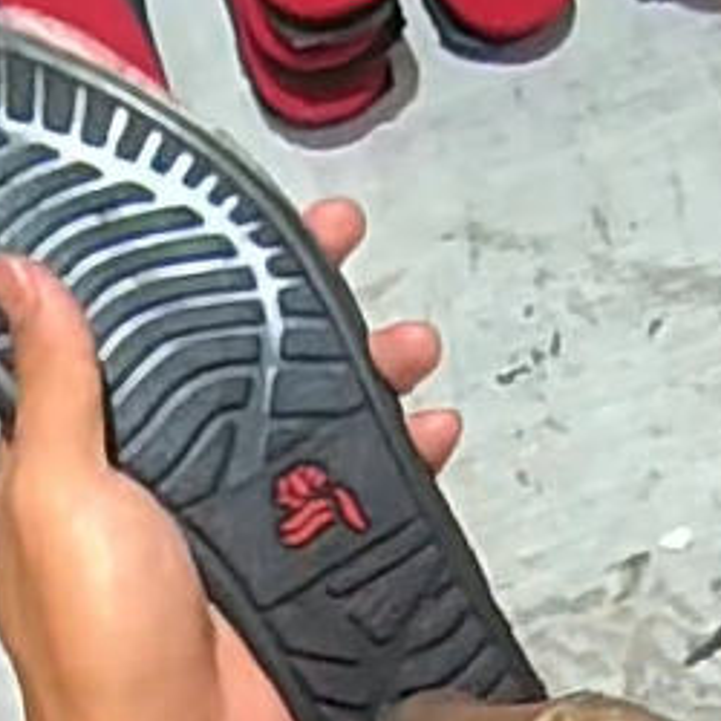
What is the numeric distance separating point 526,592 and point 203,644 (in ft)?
0.949

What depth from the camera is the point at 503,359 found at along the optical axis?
654mm

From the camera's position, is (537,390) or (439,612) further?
(537,390)

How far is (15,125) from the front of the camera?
388mm

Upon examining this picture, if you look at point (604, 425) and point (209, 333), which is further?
point (604, 425)

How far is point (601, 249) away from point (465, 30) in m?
0.110

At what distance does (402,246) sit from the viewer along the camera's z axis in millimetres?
677

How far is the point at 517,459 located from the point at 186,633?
31.5 cm

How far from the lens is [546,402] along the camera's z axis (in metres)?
0.642

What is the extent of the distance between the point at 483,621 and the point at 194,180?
0.398 feet

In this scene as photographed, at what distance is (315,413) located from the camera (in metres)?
0.373

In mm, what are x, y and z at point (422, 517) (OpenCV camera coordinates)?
(14, 36, 374)

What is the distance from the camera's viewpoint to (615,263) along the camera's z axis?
2.184ft

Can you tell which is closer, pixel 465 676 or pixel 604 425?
pixel 465 676

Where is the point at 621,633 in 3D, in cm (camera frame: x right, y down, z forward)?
(9.5, 9.9, 59.9)

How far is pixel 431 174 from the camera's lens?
687 mm

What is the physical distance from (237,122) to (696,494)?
0.247m

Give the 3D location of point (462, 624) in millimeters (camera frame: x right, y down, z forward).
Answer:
(23, 60, 373)

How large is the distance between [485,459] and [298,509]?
0.273 m

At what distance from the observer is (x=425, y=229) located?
0.680 m

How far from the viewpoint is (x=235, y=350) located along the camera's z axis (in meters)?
0.374
